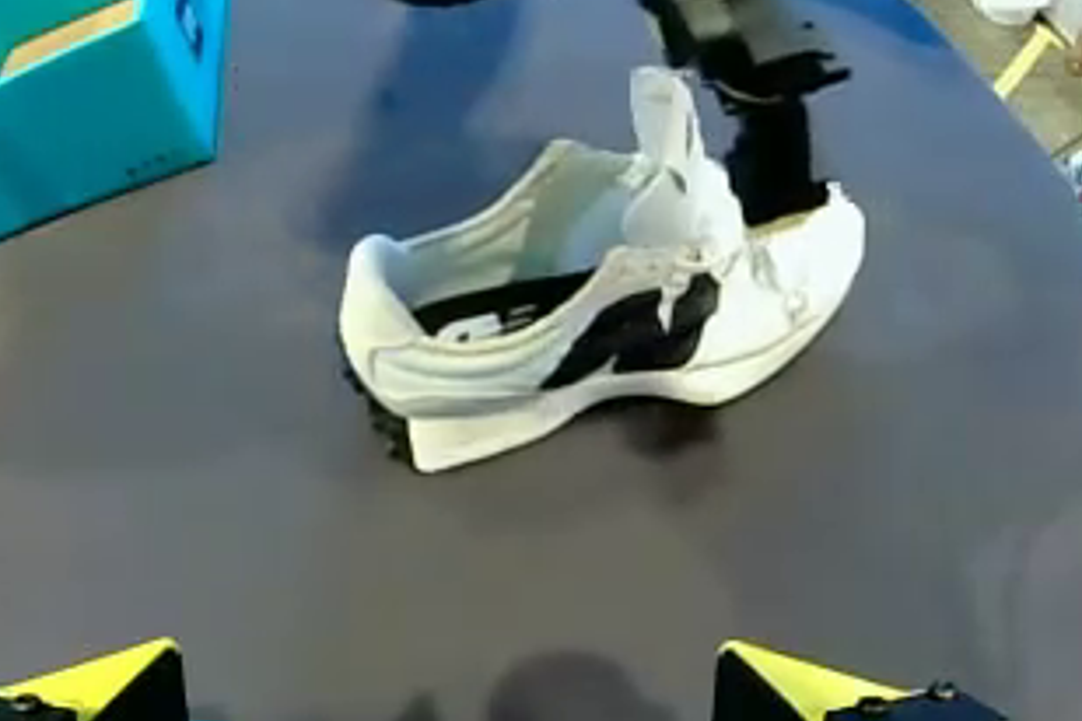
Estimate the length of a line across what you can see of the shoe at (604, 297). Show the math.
Physical size ~ 13.0 cm
Opposite edges: (527, 172), (665, 396)
Size in pixels = sqrt((665 - 527)**2 + (396 - 172)**2) = 263 px
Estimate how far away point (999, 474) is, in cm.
32.5
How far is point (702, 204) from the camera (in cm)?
30.1
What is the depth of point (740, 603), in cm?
32.2
